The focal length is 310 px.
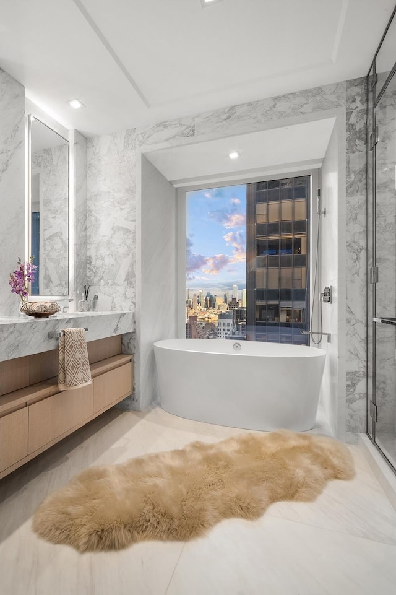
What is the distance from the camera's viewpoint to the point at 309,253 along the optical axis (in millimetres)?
3113

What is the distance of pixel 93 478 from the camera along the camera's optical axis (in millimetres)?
1666

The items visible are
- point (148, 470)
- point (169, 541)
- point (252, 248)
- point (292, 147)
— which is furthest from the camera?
point (252, 248)

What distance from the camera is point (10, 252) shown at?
7.13 ft

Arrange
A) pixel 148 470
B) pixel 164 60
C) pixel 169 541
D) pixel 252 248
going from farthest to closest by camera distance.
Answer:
pixel 252 248
pixel 164 60
pixel 148 470
pixel 169 541

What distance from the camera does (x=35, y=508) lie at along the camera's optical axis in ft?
4.82

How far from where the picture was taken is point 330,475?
1.73 metres

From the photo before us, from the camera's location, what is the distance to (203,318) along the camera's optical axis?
3.48 meters

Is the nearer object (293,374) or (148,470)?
(148,470)

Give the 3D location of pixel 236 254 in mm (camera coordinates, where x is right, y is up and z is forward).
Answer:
(419, 477, 3371)

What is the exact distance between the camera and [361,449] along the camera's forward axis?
2.04 meters

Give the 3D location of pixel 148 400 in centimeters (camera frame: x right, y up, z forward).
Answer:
(-47, -97, 289)

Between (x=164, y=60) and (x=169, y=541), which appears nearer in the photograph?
(x=169, y=541)

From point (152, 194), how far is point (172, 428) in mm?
2112

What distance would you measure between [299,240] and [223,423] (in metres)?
1.92

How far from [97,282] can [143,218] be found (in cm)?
75

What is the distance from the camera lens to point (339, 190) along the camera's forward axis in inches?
85.9

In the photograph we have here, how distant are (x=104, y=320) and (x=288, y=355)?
5.77ft

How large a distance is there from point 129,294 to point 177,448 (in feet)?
4.46

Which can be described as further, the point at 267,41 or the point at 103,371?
the point at 103,371

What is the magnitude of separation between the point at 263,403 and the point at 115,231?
1.98m

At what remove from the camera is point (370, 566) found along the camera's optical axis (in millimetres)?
1161

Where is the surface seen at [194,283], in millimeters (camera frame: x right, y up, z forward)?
(-39, 163, 3508)
